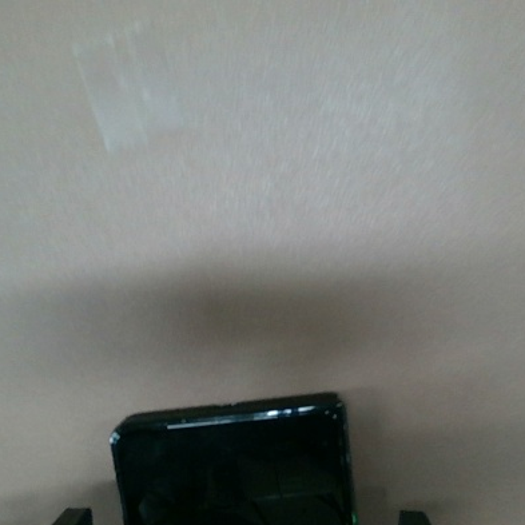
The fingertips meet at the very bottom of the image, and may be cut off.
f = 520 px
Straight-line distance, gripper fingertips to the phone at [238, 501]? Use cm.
1.6 cm

